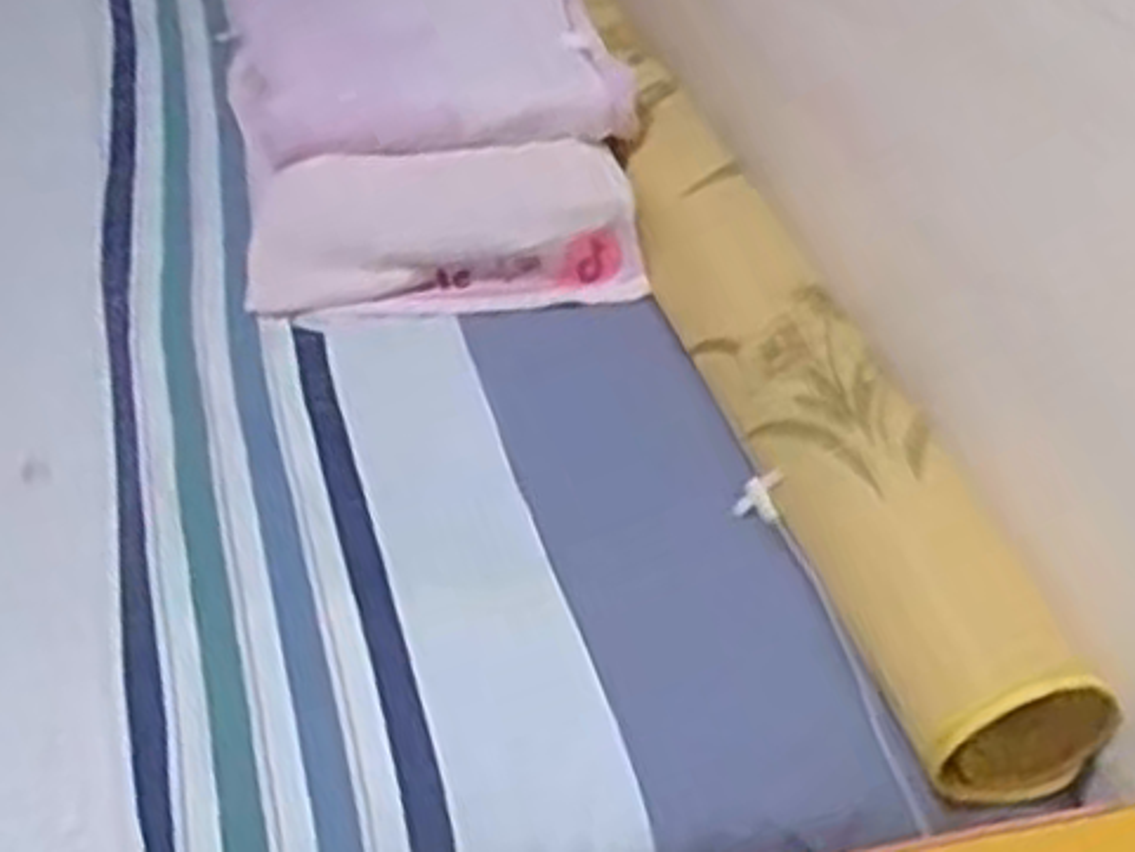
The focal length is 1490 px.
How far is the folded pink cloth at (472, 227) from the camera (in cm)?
125.2
